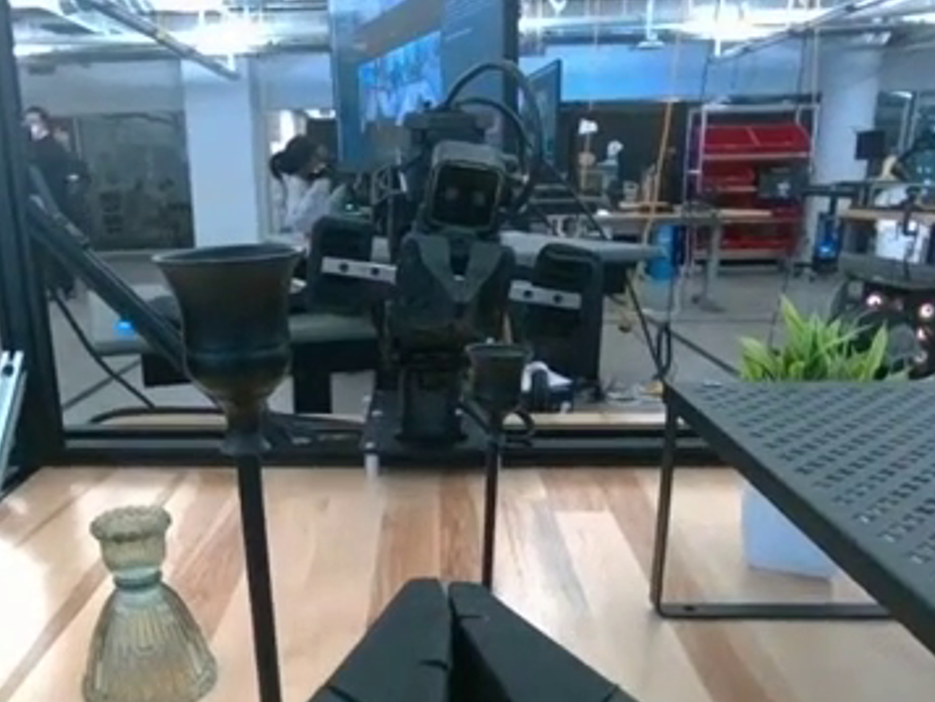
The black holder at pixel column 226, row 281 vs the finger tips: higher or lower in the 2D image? higher
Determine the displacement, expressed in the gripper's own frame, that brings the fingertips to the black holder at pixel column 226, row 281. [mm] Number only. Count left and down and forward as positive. +40, -30, +85
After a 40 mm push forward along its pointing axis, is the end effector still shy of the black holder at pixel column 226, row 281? yep
